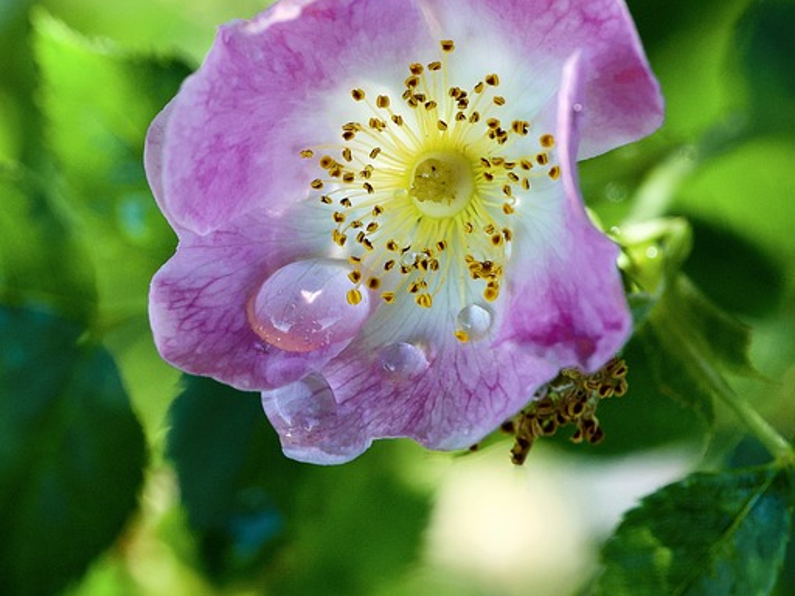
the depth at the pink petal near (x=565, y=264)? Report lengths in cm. 14 centimetres.
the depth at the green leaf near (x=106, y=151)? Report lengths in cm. 17 centimetres.
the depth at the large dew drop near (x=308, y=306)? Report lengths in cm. 15 centimetres.
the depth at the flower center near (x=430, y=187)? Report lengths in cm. 17 centimetres.
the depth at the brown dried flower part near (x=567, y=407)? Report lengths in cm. 15 centimetres.
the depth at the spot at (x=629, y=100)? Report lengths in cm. 14 centimetres.
